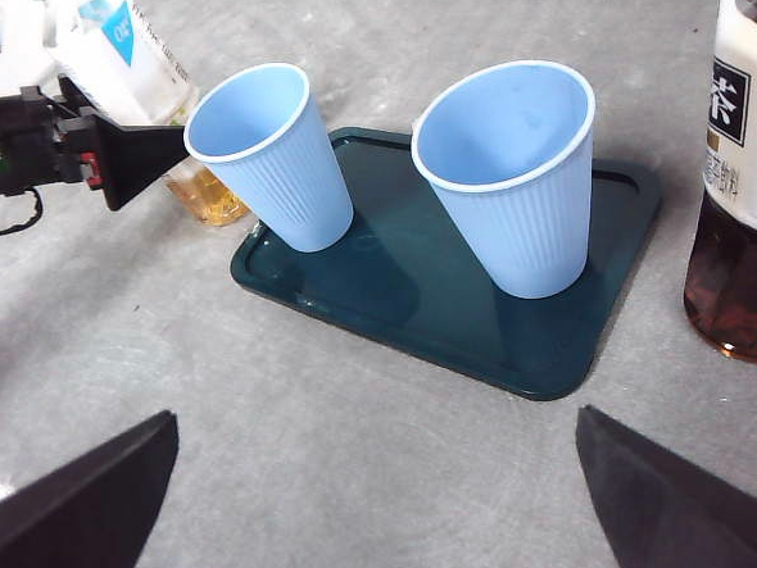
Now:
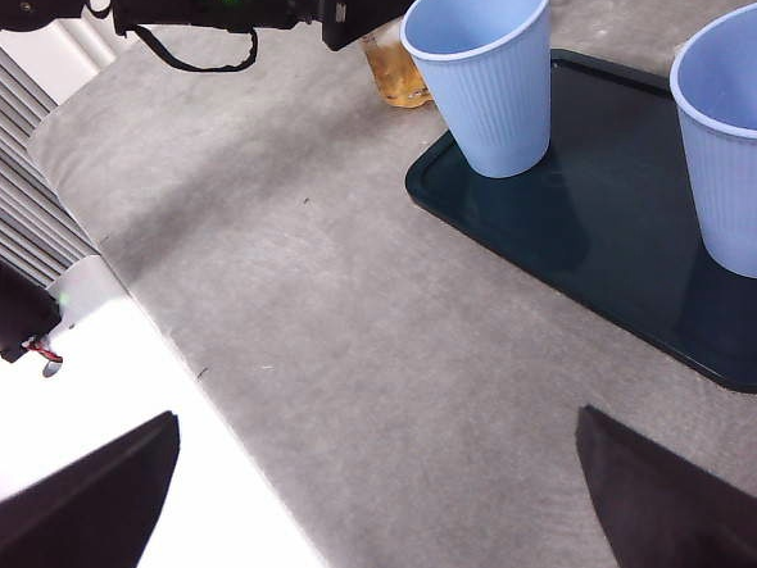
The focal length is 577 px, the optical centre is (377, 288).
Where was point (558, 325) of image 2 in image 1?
[389, 377]
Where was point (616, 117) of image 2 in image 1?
[405, 179]
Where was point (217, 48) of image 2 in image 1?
hidden
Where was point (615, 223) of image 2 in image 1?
[420, 273]
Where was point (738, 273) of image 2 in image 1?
[523, 297]
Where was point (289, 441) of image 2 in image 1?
[152, 564]
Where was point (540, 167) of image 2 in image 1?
[350, 235]
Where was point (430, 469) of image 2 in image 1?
[296, 552]
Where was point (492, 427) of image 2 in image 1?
[347, 492]
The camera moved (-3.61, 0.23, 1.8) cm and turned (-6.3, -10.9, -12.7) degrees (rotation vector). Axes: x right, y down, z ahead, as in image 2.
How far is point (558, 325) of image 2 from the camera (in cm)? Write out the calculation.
Match in image 1: (389, 377)
Lens distortion: small
Corrected for the turn = (389, 377) rotated by (6.3, 10.9, 12.7) degrees = (486, 327)
Disparity in x = 486 - 558 = -72 px
Pixels from centre = 486 - 377 = 109 px
Depth = (focal length · move right - pixels from centre · move ahead) / disparity = (577 · (-3.61) - 109 · 1.8) / (-72) = (-2082.97 - 196.2) / (-72) = -2279.17 / (-72) = 31.7 cm
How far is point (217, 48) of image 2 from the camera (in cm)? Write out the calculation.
Match in image 1: hidden, so can't triangulate
Depth by eye ≈ 67.2 cm
